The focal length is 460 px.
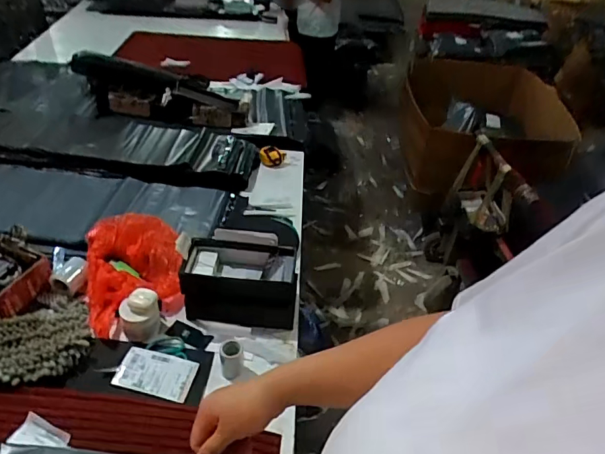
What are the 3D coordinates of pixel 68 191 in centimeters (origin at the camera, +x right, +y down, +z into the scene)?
(-58.9, -9.1, 115.9)

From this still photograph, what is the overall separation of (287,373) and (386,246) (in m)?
1.83

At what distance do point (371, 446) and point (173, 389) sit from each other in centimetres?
60.5

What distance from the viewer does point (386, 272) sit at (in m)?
2.18

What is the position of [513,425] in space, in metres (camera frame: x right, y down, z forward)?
(0.095, 0.089, 0.207)

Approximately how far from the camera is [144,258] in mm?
963

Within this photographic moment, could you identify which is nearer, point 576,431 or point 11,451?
point 576,431

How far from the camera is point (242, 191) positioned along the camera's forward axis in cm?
125.5

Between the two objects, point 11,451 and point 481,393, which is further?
point 11,451

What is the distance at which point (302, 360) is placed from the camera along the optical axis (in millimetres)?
521

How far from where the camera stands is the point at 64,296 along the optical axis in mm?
909

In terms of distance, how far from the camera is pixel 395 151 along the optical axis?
2774 mm

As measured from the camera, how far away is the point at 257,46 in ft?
9.01

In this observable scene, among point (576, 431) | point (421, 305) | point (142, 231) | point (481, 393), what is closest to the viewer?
point (576, 431)

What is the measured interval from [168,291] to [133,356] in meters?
0.15

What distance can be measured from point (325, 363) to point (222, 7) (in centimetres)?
255.1

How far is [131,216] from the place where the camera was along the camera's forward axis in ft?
3.24

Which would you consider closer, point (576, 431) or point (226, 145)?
point (576, 431)

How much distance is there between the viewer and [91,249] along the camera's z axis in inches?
38.06

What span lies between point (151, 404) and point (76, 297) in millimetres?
317

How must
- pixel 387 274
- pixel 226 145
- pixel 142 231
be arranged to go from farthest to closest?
1. pixel 387 274
2. pixel 226 145
3. pixel 142 231

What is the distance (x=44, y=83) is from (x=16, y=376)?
132.6cm

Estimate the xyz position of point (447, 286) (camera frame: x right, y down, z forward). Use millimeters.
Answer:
(599, 247, 1902)
